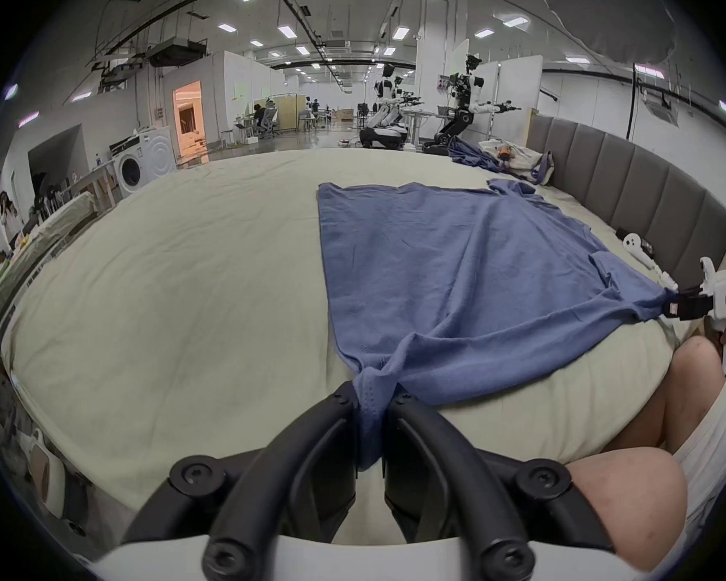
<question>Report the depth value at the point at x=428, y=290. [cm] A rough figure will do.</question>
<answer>roughly 22 cm</answer>
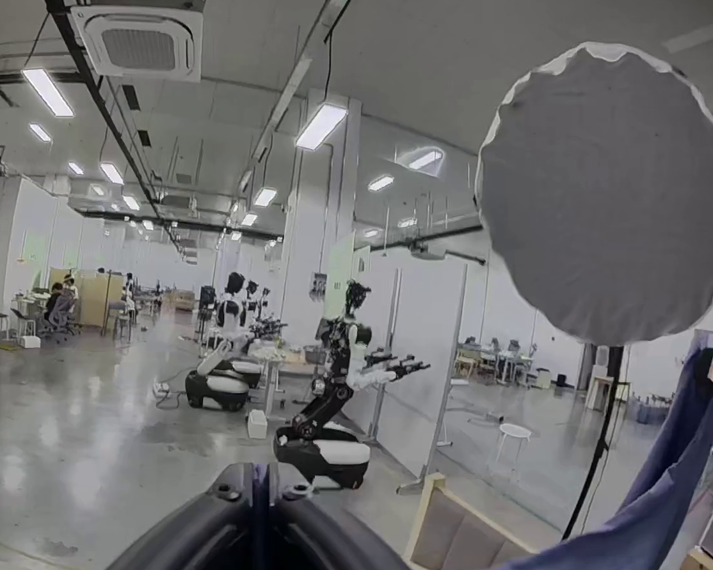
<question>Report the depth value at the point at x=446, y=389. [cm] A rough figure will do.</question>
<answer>roughly 269 cm</answer>
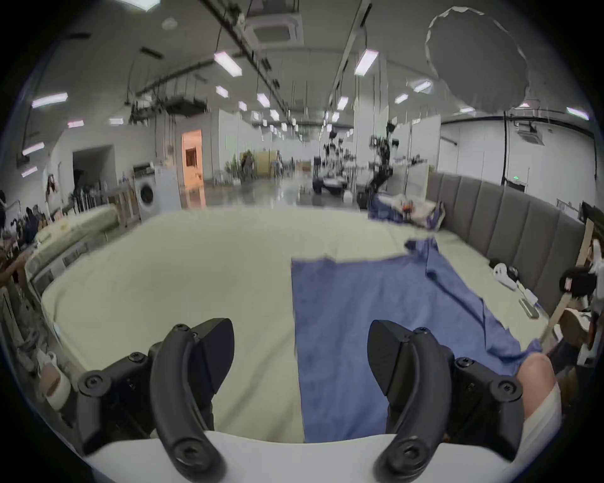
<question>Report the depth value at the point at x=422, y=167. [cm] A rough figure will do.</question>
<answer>roughly 246 cm</answer>
